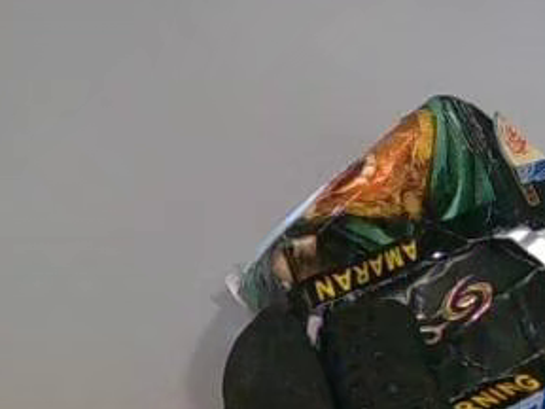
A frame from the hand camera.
depth from camera for the wrapper at pixel x=445, y=195
=> approx. 12.1 centimetres
What distance is the surface at x=341, y=351 from the camera at?
=> approx. 8.7 centimetres
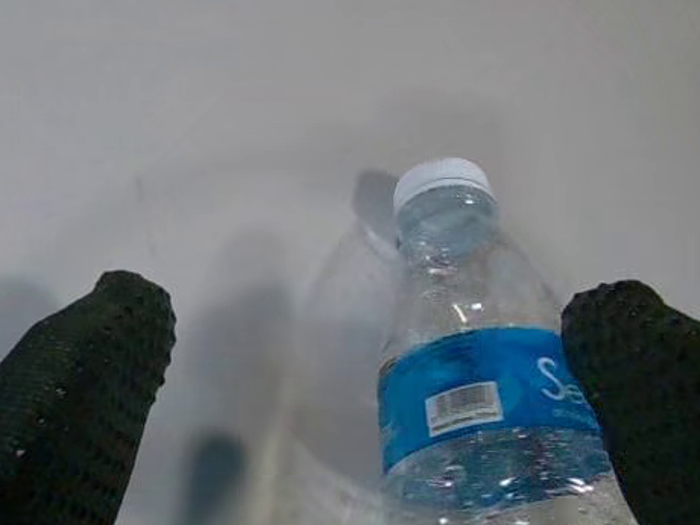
depth from camera for the surface at x=565, y=507
=> approx. 11.7 centimetres
What distance is the surface at x=90, y=187 from the camera at?
=> approx. 16.7 centimetres
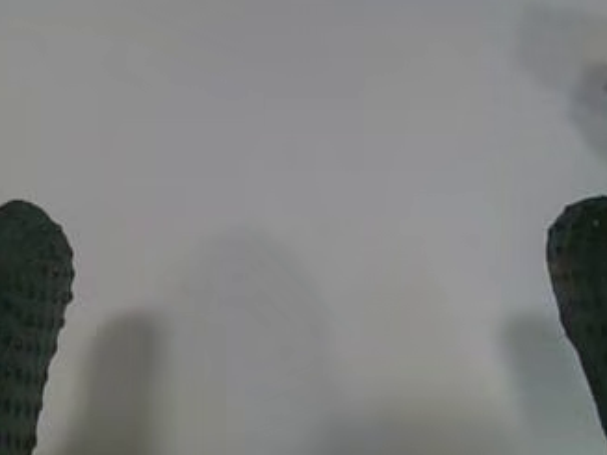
depth from camera for the surface at x=439, y=433
=> approx. 15.8 centimetres
What distance is the surface at x=173, y=392 from the camera at?
=> approx. 15.8 centimetres
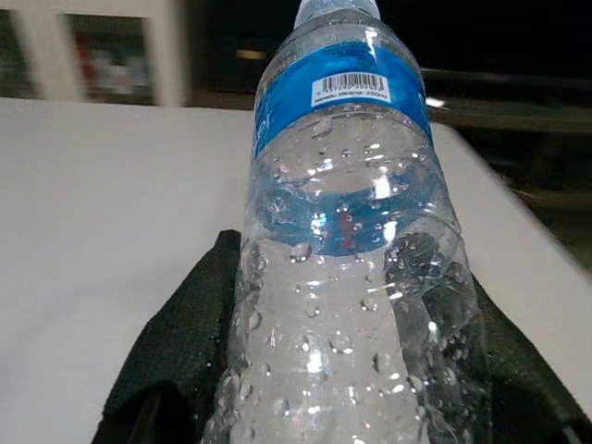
depth from camera for the surface at x=295, y=134
=> approx. 8.8 centimetres
What distance is the surface at x=228, y=323 from the camera at?
=> approx. 6.8 centimetres
